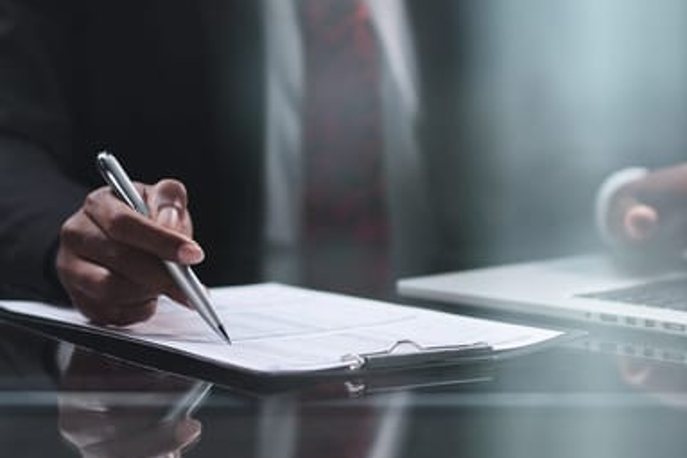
Tip to tip, the silver pen at pixel [173, 268] measures about 13.5 cm.
The estimated depth of the silver pen at pixel [173, 268] from the camera is 100.6 cm.
Of the clipboard at pixel [300, 333] and the laptop keyboard at pixel [671, 293], the one sitting further away is the laptop keyboard.
The z-distance from the camera to the metal clipboard clip at pixel [417, 356] is 95.0 cm.
